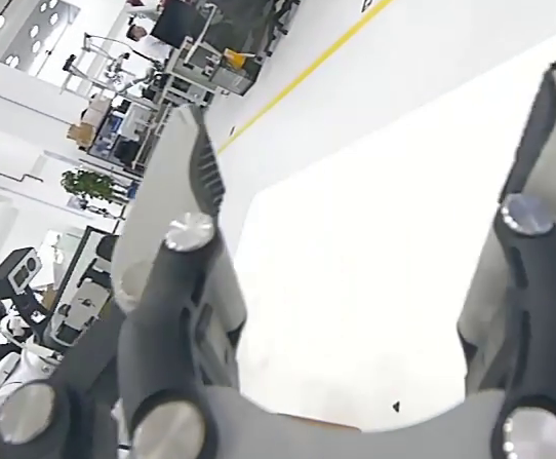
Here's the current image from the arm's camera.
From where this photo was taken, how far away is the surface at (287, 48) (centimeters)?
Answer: about 374.5 centimeters
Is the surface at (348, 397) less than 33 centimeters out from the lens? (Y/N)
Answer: N
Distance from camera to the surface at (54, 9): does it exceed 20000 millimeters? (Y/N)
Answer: N
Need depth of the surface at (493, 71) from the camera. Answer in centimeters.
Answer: about 40.4 centimeters
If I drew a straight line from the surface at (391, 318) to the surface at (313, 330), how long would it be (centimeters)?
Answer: about 15.3 centimeters
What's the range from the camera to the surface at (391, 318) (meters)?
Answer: about 0.464 meters
